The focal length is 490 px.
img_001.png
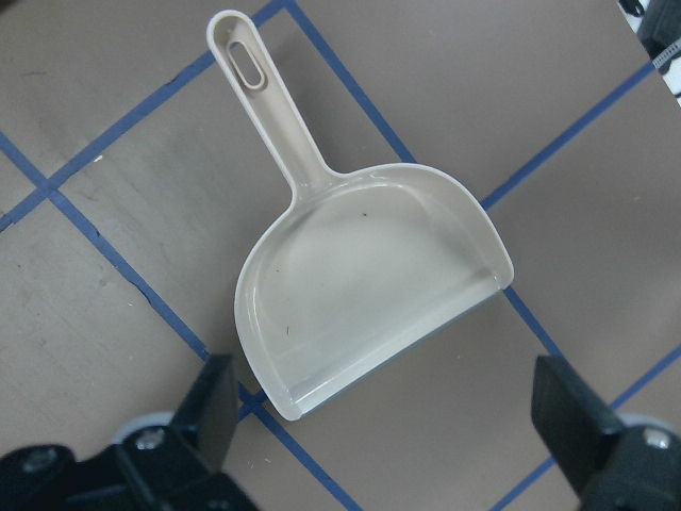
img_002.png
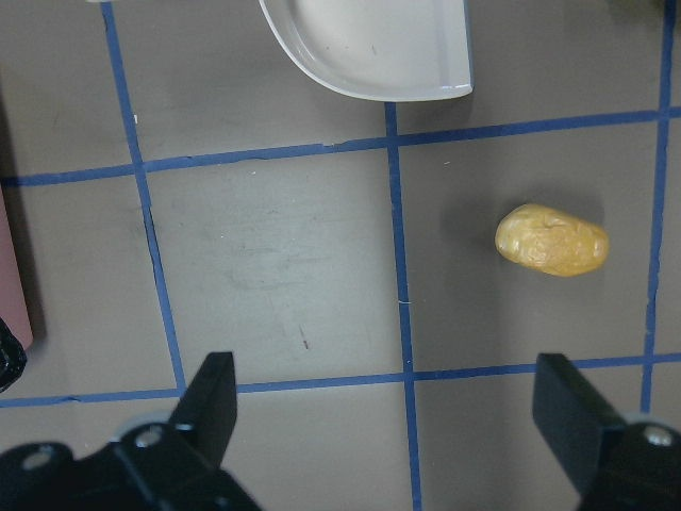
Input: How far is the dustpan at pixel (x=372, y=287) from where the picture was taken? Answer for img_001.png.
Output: Maybe 41.9 cm.
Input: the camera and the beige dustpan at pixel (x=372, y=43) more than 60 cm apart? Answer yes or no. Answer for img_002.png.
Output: no
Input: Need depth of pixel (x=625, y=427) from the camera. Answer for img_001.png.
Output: About 10.4 cm.
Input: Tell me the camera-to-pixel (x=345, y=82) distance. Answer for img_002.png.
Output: Somewhere near 43.0 cm.
